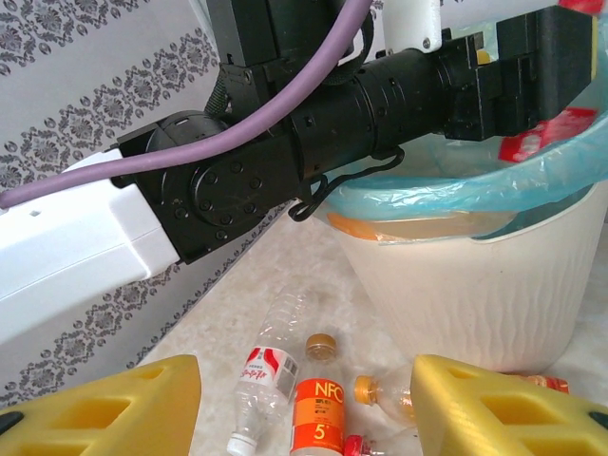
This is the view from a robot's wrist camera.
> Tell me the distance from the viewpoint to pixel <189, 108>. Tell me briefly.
26.9 inches or so.
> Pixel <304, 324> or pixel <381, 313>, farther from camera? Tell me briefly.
Farther: pixel <304, 324>
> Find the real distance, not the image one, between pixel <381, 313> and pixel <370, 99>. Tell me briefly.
approx 10.1 inches
